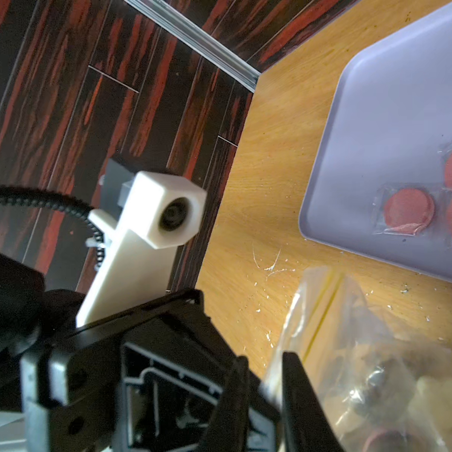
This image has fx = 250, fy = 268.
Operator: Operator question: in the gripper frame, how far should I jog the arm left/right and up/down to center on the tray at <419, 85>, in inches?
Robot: 7.1in to the right and 3.6in up.
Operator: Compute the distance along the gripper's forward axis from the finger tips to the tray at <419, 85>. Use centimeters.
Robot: Around 26.2cm.
